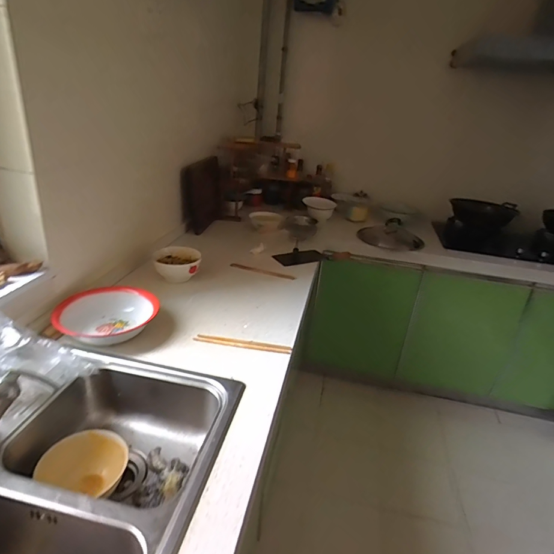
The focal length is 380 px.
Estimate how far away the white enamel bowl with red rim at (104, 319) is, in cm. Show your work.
Edges: (51, 314), (157, 314)
True size ≈ 27.0 cm
Apparent size = 157 - 51 = 106 px
Depth = focal length × true size / apparent size = 380 × 27.0 / 106 = 96.8 cm
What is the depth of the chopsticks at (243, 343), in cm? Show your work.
Edges: (194, 337), (291, 351)
True size ≈ 24.3 cm
Apparent size = √((291 - 194)² + (351 - 337)²) = 98 px
Depth = focal length × true size / apparent size = 380 × 24.3 / 98 = 94.2 cm
